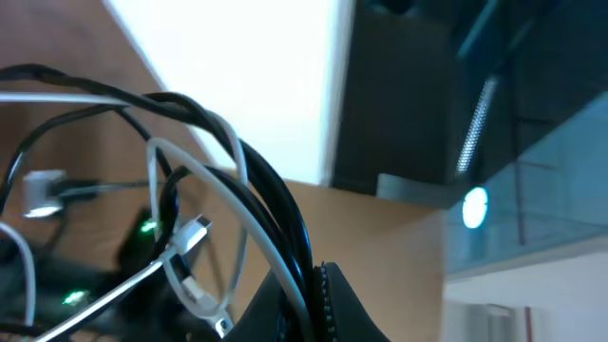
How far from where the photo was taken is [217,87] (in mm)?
634

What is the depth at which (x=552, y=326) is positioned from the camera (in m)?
1.99

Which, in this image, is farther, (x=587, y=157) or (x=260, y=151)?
(x=587, y=157)

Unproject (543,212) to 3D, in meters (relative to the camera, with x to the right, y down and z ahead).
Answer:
(1.310, 0.225, 1.683)

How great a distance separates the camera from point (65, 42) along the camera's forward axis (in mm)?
428

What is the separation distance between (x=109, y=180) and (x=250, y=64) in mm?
336

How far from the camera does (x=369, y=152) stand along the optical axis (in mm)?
1052

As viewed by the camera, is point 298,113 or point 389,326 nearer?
point 298,113

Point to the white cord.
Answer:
(204,176)

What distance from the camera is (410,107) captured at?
1035 millimetres

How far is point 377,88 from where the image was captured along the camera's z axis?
3.099 feet

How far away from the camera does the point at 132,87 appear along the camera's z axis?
1.898ft

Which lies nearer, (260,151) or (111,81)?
(111,81)

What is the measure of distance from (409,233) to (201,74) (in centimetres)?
71.9

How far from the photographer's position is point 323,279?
8.1 centimetres

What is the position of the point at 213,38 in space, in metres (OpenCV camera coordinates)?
(-0.154, -0.221, 0.510)

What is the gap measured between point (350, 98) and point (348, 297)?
0.91 m

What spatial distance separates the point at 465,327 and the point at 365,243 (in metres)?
2.20
